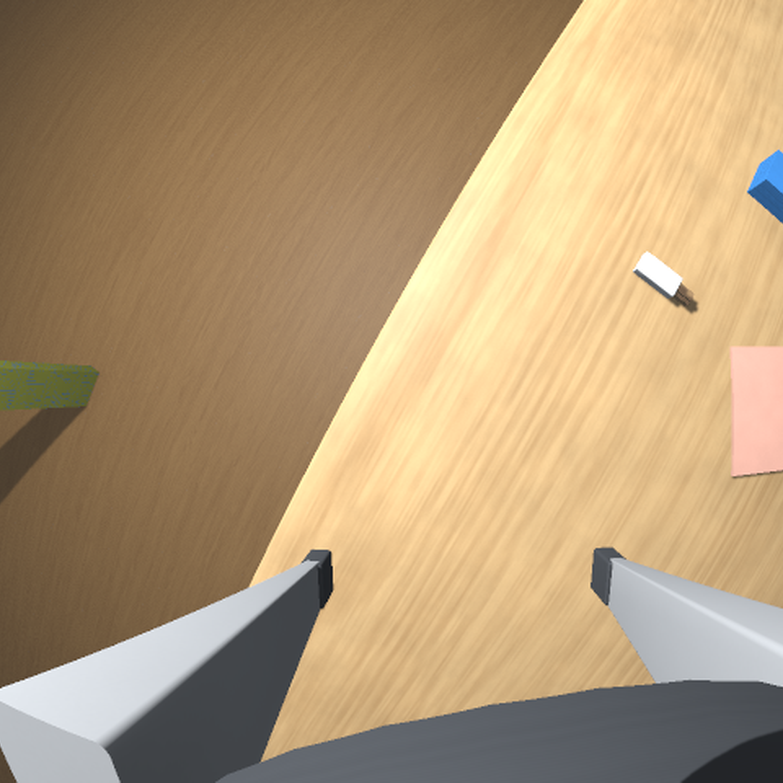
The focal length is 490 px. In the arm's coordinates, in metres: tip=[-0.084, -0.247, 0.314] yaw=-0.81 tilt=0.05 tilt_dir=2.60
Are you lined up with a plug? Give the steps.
Plug: pixel (663, 279)
Going straight down, the gripper lands at: (459, 464)
Offset right in the picture ≈ 0.157 m
Offset up in the picture ≈ 0.143 m
Picture right, in the arm's axes = (cos(yaw), sin(yaw)) = (cos(-0.81), sin(-0.81)) = (0.689, -0.724)
Picture up, in the arm's axes = (-sin(yaw), cos(yaw)) = (0.724, 0.689)
Move = offset right × picture right + offset up × picture up = 0.157 × (0.689, -0.724) + 0.143 × (0.724, 0.689) = (0.212, -0.015) m
Target = tip + move = (-0.084, -0.247) + (0.212, -0.015) = (0.128, -0.262) m
Distance to move = √(0.212² + (-0.015)²) = 0.213 m
Lined up (within 0.02 m)? 0.213 ≥ 0.02, so no
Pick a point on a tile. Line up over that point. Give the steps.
Tile: pixel (777, 408)
Going straight down, the gripper lands at: (459, 464)
Offset right in the picture ≈ 0.274 m
Offset up in the picture ≈ 0.043 m
Picture right, in the arm's axes = (cos(yaw), sin(yaw)) = (cos(-0.81), sin(-0.81)) = (0.689, -0.724)
Picture up, in the arm's axes = (-sin(yaw), cos(yaw)) = (0.724, 0.689)
Move = offset right × picture right + offset up × picture up = 0.274 × (0.689, -0.724) + 0.043 × (0.724, 0.689) = (0.220, -0.169) m
Target = tip + move = (-0.084, -0.247) + (0.220, -0.169) = (0.136, -0.416) m
Distance to move = √(0.220² + (-0.169)²) = 0.277 m
Already lined up (within 0.02 m)? 0.277 ≥ 0.02, so no
